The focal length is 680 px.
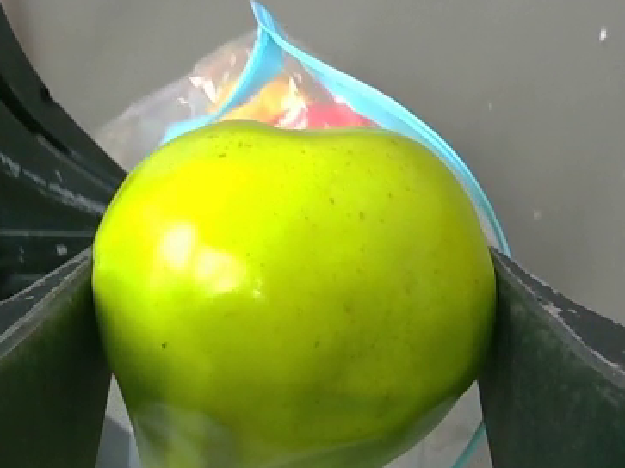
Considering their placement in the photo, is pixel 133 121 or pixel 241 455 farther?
pixel 133 121

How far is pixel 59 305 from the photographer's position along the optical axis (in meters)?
0.11

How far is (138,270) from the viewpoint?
109mm

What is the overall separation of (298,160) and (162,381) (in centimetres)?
4.2

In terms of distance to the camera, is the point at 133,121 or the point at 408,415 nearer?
the point at 408,415

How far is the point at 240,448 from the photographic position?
0.11 m

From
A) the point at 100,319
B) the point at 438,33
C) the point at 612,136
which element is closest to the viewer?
the point at 100,319

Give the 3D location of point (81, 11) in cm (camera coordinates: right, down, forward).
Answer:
(-17.7, -17.1, 50.3)

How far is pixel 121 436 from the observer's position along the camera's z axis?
1.240 feet

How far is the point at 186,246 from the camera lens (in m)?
0.11

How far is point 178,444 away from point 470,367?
0.172ft

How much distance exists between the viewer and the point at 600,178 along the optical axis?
324mm

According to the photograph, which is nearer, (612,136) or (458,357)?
(458,357)

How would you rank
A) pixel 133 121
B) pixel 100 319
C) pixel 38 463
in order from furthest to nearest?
pixel 133 121 > pixel 100 319 > pixel 38 463

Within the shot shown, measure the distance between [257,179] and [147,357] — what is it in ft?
0.11

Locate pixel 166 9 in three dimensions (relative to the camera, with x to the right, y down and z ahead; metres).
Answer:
(-0.105, -0.161, 0.470)

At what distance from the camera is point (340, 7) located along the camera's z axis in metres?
0.41

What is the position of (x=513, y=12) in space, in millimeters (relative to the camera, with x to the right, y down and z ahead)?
(114, -125, 369)

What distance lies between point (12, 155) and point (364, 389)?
0.14 metres

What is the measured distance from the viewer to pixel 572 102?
340 mm

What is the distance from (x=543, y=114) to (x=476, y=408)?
15.1cm

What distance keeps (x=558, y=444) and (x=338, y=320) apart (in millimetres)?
36

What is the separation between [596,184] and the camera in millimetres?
323
